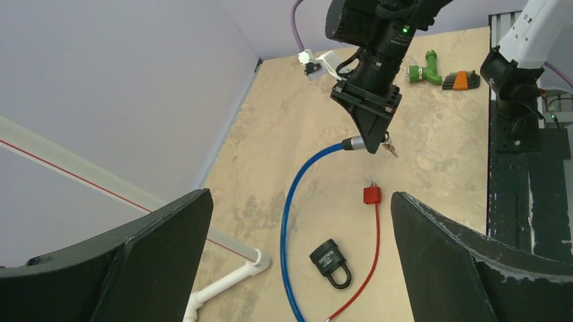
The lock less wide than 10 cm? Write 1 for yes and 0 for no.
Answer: 1
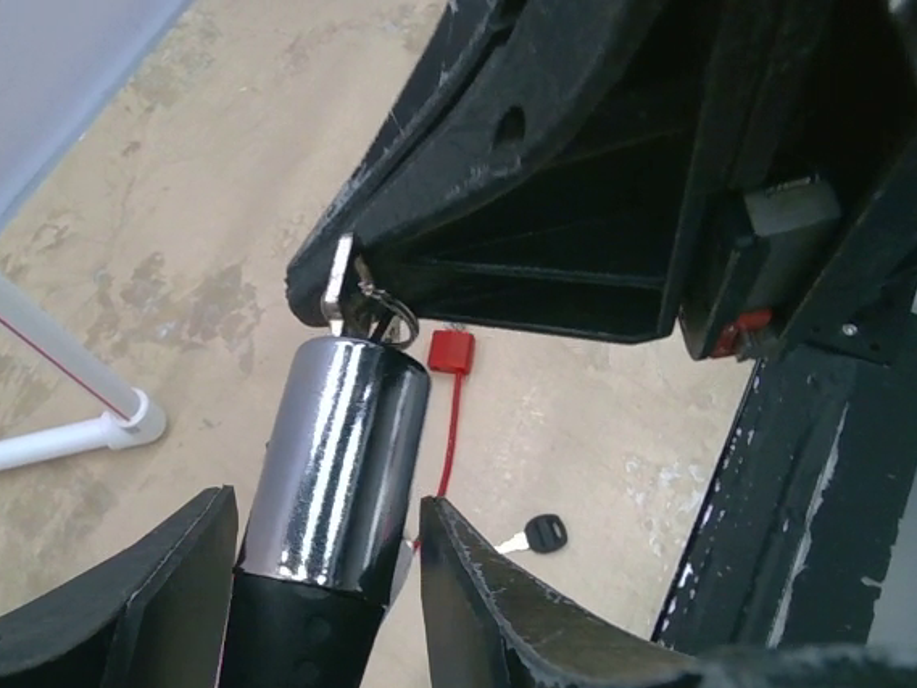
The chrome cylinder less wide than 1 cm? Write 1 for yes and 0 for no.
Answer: 0
